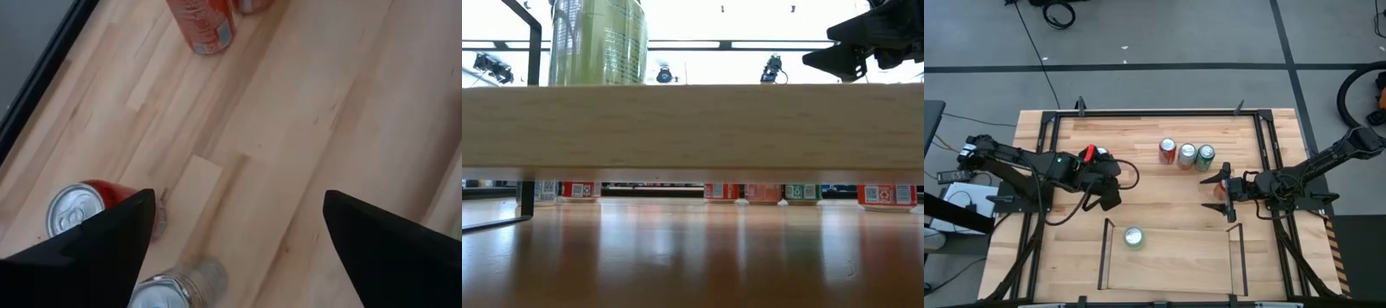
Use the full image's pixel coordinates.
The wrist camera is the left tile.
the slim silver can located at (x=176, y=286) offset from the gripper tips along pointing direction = 4.9 cm
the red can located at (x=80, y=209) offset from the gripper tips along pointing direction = 9.3 cm
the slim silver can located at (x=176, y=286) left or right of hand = Left
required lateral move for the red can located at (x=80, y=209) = Left
